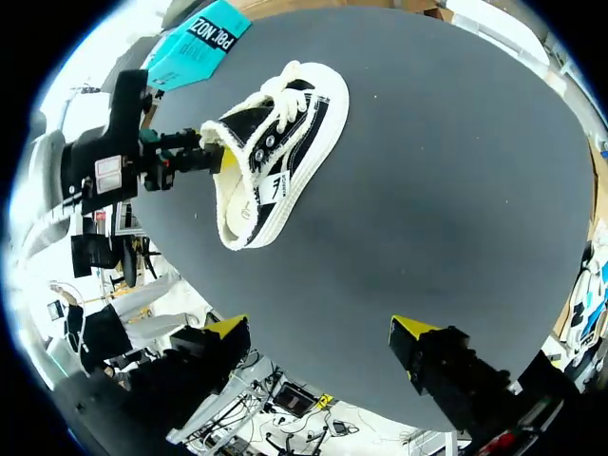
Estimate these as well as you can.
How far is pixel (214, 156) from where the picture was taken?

16.0 centimeters

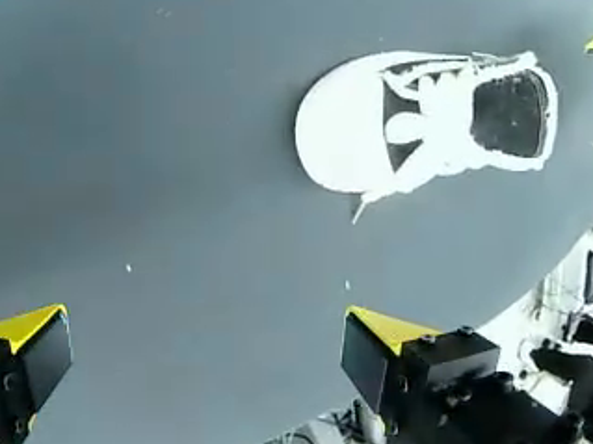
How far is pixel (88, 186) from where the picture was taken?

24.1 centimeters

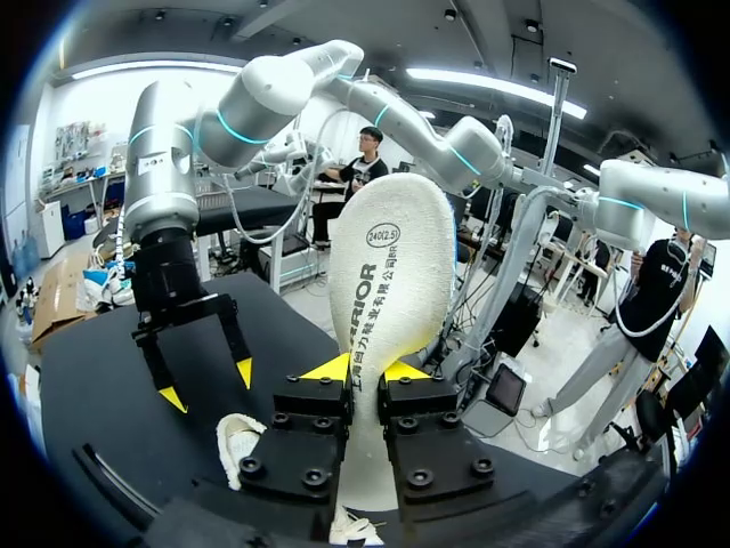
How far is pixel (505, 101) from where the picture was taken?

290.8 centimeters

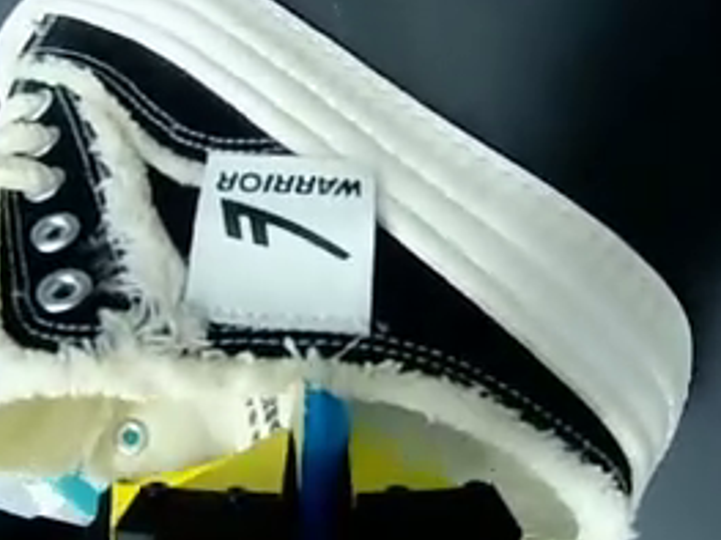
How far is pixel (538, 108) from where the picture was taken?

11.4 centimeters

